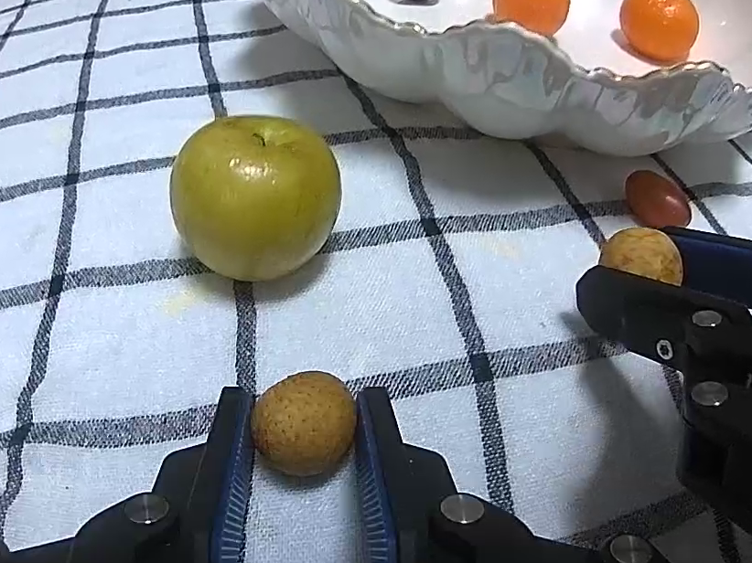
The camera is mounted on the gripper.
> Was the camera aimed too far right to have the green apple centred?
yes
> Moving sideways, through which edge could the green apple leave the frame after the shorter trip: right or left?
left
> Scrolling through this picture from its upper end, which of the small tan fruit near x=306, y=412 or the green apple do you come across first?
the green apple
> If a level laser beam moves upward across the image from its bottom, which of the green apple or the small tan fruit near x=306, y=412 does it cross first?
the small tan fruit
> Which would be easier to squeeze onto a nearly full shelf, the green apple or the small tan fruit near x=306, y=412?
the small tan fruit
